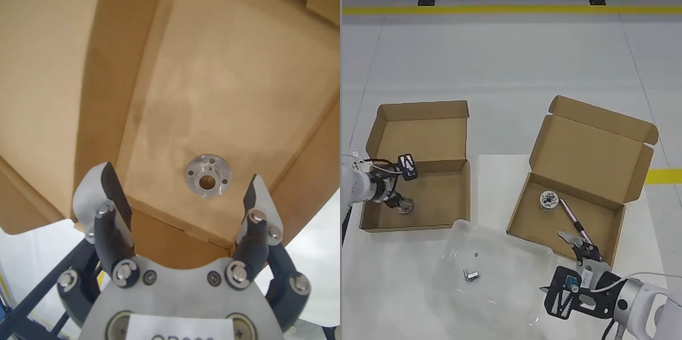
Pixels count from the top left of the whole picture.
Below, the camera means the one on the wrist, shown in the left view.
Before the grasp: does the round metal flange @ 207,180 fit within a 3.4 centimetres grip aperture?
nope
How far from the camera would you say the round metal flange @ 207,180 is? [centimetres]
19.6 centimetres
